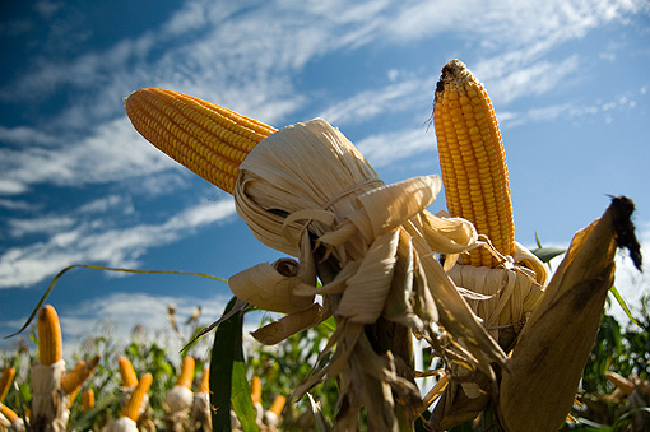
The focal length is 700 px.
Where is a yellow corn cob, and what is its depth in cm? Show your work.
Pixel: (472, 159)
Endpoints: (451, 63), (495, 264)
Apparent span = sqrt((495 - 451)^2 + (264 - 63)^2) = 206 px
True span: about 13.5 cm
Distance = focal length * true span / apparent span = 700 * 13.5 / 206 = 45.9 cm
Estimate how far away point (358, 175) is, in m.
0.360
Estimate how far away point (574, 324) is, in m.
0.353
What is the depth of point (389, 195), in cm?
33.1
